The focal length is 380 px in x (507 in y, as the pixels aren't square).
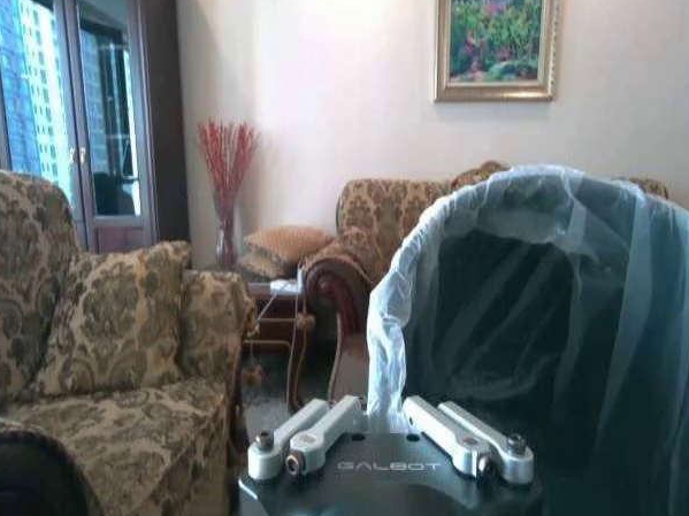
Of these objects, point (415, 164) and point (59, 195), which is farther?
point (415, 164)

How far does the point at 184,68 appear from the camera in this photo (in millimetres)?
2798

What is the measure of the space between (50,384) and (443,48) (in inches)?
101.87

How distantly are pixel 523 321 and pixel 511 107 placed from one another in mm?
2747

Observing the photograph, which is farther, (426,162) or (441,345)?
(426,162)

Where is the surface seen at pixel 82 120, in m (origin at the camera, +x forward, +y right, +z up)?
(2.448, -1.678, 0.661)

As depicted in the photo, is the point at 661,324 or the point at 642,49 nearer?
the point at 661,324

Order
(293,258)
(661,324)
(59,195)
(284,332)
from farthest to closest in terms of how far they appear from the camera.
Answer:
(293,258) → (284,332) → (59,195) → (661,324)

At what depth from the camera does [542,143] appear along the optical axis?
2648 mm

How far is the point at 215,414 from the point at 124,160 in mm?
1910

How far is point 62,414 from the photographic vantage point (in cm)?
107.4

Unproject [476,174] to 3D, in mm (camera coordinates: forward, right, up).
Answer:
(2600, 929, 442)

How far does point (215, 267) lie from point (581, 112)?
2723mm

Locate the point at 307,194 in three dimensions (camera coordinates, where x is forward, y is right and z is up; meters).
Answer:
(2.802, -0.274, 0.352)

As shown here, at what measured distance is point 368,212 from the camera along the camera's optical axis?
2.437 meters

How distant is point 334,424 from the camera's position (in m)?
0.164

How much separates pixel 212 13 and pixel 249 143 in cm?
74.6

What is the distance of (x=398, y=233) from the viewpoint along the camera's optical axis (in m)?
2.361

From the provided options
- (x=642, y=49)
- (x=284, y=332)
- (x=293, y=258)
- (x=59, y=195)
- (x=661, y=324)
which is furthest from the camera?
(x=642, y=49)

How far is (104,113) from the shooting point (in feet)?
8.153

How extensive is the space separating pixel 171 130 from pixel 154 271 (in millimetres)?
1598

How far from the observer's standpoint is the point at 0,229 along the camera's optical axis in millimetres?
1216

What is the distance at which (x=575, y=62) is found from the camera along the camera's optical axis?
2586mm
